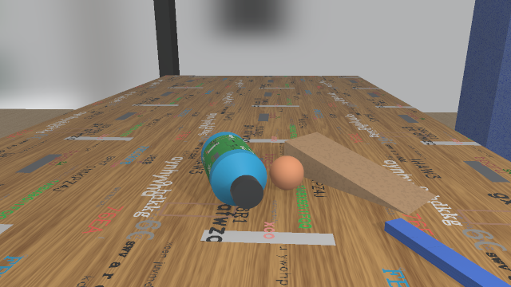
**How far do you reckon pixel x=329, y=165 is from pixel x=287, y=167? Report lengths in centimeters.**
6.0 cm

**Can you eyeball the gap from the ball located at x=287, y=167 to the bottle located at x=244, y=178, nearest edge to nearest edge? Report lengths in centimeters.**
1.3 cm

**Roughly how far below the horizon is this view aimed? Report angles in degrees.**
17°

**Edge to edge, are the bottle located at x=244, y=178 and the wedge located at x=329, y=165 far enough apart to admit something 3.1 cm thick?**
Yes

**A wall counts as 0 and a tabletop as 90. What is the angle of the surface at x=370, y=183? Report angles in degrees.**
77°

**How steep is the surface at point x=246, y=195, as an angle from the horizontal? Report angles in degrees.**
90°

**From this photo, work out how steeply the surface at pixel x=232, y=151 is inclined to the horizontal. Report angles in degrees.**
8°

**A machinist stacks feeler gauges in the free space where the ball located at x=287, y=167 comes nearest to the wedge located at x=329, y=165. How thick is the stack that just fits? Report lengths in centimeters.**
2.3 cm

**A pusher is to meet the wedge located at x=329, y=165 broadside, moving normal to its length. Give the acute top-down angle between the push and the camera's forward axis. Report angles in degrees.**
48°

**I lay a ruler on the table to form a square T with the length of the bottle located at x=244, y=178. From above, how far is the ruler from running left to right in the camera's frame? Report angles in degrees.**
15°

